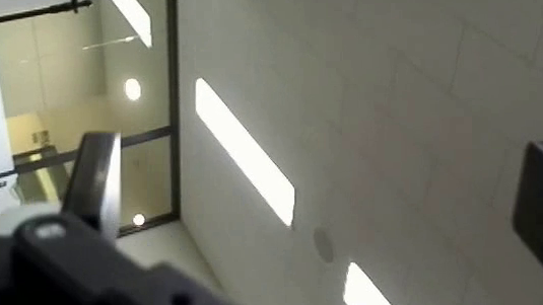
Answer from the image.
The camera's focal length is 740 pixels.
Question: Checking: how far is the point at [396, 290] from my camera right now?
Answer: Approximately 390.6 cm

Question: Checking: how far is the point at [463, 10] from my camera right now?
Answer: Approximately 294.4 cm

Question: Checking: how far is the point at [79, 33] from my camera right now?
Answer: Approximately 564.1 cm

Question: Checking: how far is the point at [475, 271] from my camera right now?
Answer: Approximately 331.4 cm

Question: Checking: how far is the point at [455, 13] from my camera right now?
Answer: Approximately 298.1 cm

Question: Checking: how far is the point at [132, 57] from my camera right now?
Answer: Approximately 588.5 cm

